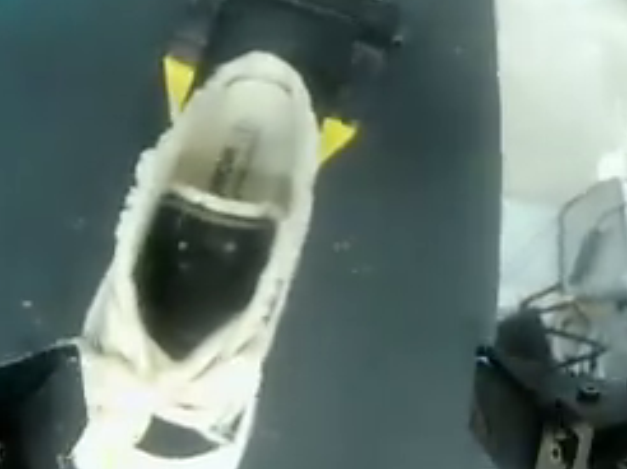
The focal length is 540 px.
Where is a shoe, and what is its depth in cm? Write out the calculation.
Location: (184, 317)
Edge pixels: (112, 263), (281, 311)
Size in pixels = √((281 - 112)² + (311 - 263)²) = 176 px
Actual size ≈ 7.4 cm
Distance from the camera = focal length · actual size / size in pixels = 540 · 7.4 / 176 = 22.7 cm
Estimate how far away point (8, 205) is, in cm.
30.5
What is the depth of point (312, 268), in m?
0.32
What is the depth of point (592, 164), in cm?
125.6
